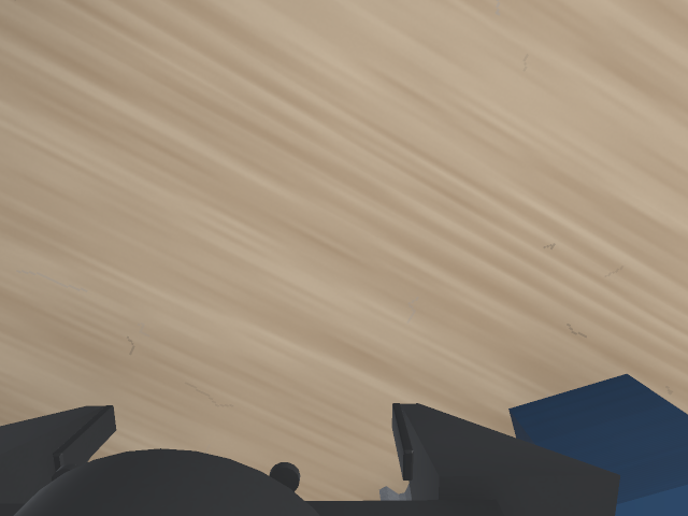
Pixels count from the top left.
Pixel (151, 217) and the cube located at (617, 440) are 14.3 centimetres apart.
The straight-line distance between pixel (371, 39) and pixel (604, 152) is 7.4 centimetres.
The z-distance from the camera to the cube located at (617, 440) is 10.1 centimetres.
The 3D distance between pixel (306, 162) and pixel (276, 233) comes to 2.2 centimetres.
The estimated depth of pixel (371, 39) from the camera is 10.1 centimetres.
The straight-line distance between pixel (447, 91) and pixel (143, 63) is 8.3 centimetres.
